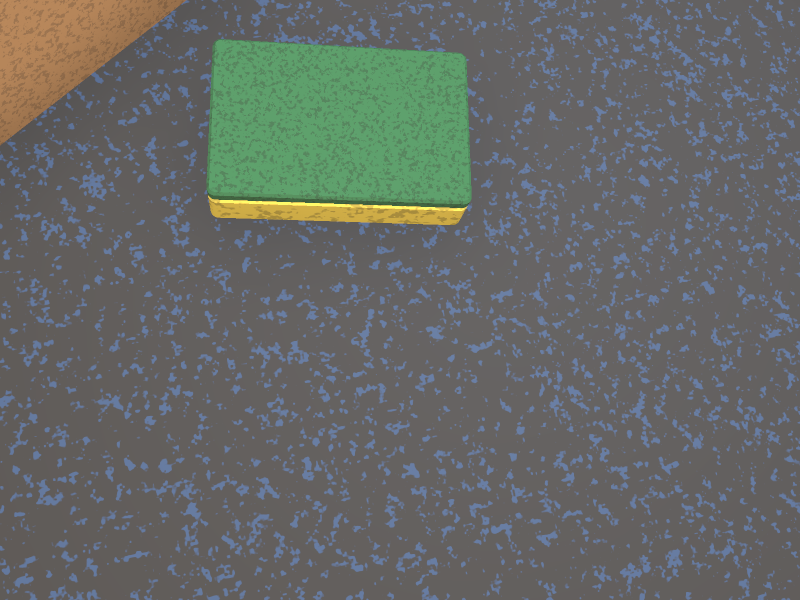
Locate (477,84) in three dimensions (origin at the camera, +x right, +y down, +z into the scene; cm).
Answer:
(3.3, -9.1, 38.2)

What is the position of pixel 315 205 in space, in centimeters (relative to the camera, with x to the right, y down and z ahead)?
(-3.2, -3.5, 33.9)

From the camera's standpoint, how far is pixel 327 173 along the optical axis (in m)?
0.335

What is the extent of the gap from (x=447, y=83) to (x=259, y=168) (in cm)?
8.1

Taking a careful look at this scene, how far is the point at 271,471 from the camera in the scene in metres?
0.329

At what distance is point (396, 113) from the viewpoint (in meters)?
0.345

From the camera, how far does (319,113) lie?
1.118ft

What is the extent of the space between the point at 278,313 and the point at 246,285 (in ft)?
0.054

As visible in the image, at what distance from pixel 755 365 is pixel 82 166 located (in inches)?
10.96

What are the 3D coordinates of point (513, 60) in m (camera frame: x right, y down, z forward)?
(0.049, -0.103, 0.388)

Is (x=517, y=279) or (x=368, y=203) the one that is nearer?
(x=368, y=203)

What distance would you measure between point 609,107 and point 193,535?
9.54 inches

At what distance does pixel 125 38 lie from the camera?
36.0 cm

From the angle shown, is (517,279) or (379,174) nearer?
(379,174)

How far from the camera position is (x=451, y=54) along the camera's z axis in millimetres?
355

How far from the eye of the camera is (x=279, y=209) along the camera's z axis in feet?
1.123

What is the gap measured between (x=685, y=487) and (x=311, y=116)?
7.93 inches

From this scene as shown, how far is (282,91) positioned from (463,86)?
7.0 centimetres

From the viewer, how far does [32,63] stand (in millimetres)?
325

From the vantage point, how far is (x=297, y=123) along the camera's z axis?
338 mm
